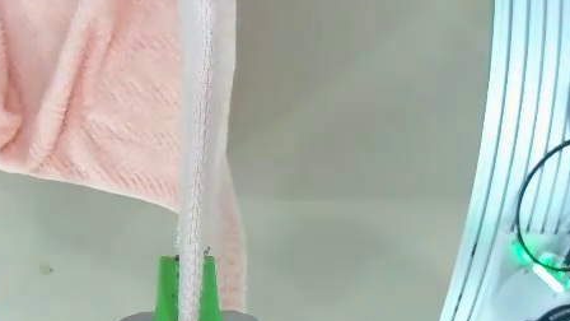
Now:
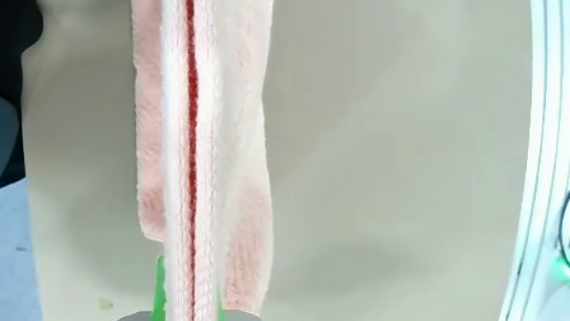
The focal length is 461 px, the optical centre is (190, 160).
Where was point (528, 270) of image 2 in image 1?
[483, 252]
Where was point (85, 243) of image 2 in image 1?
[27, 208]
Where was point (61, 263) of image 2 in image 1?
[4, 227]
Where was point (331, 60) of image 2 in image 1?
[273, 28]
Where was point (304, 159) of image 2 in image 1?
[243, 129]
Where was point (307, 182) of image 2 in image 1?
[245, 152]
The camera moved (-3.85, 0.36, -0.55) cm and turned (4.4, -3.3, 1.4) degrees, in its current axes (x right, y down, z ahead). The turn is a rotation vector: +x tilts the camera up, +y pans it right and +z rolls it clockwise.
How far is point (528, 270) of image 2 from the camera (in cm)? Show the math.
In image 1: (483, 252)
Lens distortion: too large to triangulate
Depth ≈ 56.2 cm
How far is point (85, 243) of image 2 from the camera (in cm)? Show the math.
In image 1: (27, 208)
Lens distortion: too large to triangulate
Depth ≈ 55.7 cm
